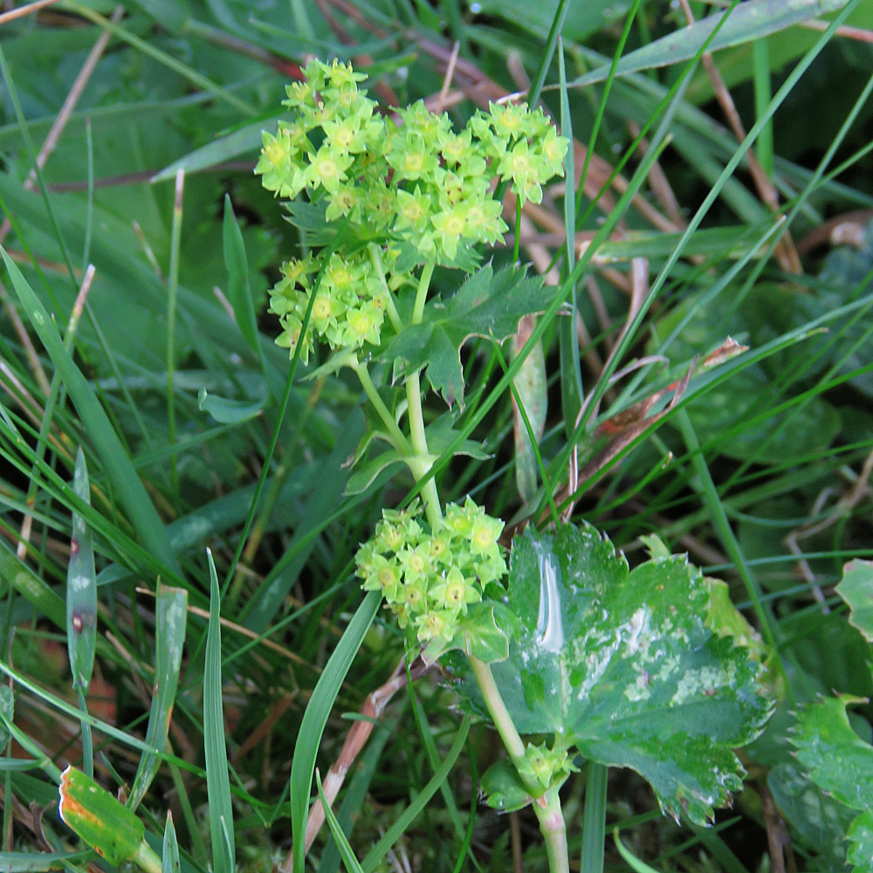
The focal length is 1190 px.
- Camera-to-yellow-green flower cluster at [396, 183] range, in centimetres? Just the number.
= 9
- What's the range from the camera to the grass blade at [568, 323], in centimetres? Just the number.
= 12
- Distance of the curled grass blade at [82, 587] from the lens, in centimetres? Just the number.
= 11
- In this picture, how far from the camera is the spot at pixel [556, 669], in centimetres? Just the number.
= 11
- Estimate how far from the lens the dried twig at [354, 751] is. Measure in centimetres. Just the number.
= 11
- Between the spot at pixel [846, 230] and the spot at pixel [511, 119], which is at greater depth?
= spot at pixel [846, 230]
